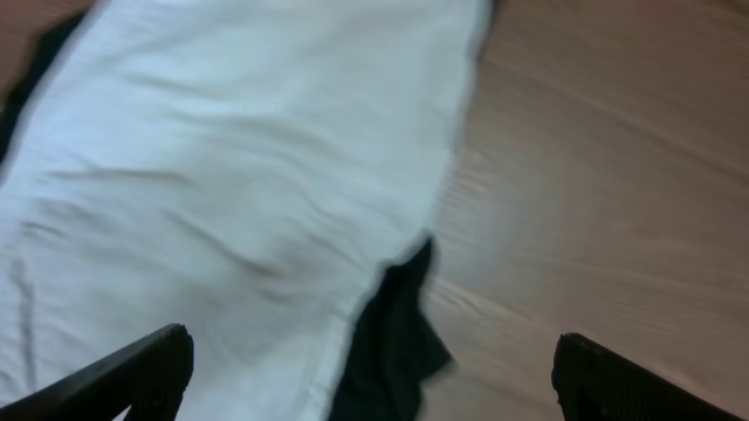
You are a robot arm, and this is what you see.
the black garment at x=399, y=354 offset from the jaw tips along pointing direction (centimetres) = 16
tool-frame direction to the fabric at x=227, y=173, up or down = down
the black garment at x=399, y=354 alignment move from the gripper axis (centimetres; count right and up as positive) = (+2, -18)
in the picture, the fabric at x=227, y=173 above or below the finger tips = above
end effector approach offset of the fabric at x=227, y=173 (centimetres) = 18
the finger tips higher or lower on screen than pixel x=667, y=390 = higher
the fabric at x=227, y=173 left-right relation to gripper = left
